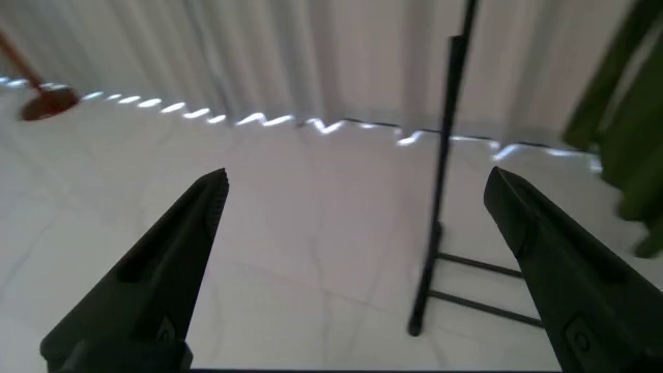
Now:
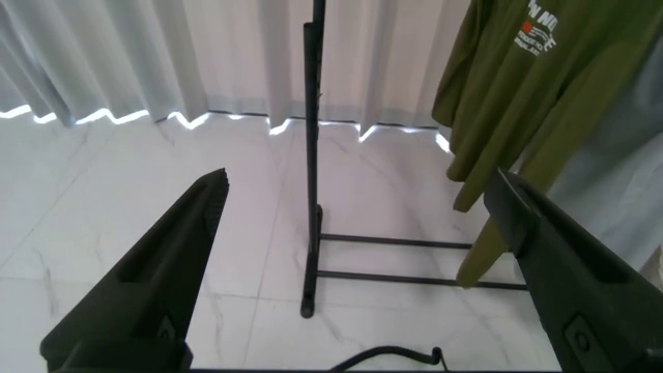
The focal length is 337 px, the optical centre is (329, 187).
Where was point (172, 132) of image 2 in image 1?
[309, 136]
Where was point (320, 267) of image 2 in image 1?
[433, 287]
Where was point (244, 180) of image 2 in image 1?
[367, 189]
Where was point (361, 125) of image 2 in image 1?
[498, 143]
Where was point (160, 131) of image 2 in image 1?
[299, 134]
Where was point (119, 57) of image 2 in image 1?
[276, 69]
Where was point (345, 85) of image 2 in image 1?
[485, 99]
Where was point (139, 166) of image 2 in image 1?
[279, 164]
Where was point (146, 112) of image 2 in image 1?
[290, 117]
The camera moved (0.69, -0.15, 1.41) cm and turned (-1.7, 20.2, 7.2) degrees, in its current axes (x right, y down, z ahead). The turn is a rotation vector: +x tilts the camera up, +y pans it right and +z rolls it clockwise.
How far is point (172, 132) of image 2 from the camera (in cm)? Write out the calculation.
Match in image 1: (309, 136)
Lens distortion: small
Without the rotation = (309, 136) rotated by (1.7, -20.2, -7.2) degrees = (174, 132)
Shift in x = 174 − 172 = 2 px, too small to triangulate
Depth by eye ≈ 150.7 cm
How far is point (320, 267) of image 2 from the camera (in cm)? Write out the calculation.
Match in image 1: (433, 287)
Lens distortion: small
Without the rotation = (433, 287) rotated by (1.7, -20.2, -7.2) degrees = (321, 266)
Shift in x = 321 − 320 = 1 px, too small to triangulate
Depth by eye ≈ 108.5 cm
